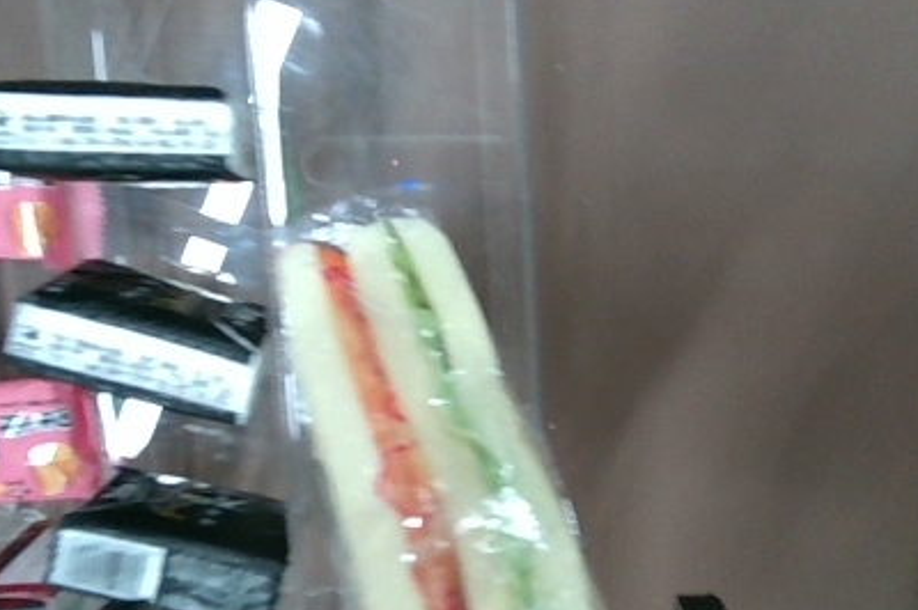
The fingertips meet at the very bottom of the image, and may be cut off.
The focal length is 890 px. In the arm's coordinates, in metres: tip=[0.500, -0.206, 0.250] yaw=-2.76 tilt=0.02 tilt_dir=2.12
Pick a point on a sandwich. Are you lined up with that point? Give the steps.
Sandwich: at (448, 533)
Going straight down, the gripper lands at: (434, 513)
Gap right in the picture ≈ 0.003 m
Gap up in the picture ≈ -0.004 m
Picture right, in the arm's axes = (cos(yaw), sin(yaw)) = (cos(-2.76), sin(-2.76)) = (-0.928, -0.372)
Picture up, in the arm's axes = (-sin(yaw), cos(yaw)) = (0.372, -0.928)
Move = gap right · picture right + gap up · picture up = 0.003 · (-0.928, -0.372) + (-0.004) · (0.372, -0.928) = (-0.004, 0.003) m
Target = tip + move = (0.500, -0.206) + (-0.004, 0.003) = (0.496, -0.203) m
Length of the move = √((-0.004)² + 0.003²) = 0.005 m
Lined up (within 0.02 m)? 0.005 < 0.02, so yes
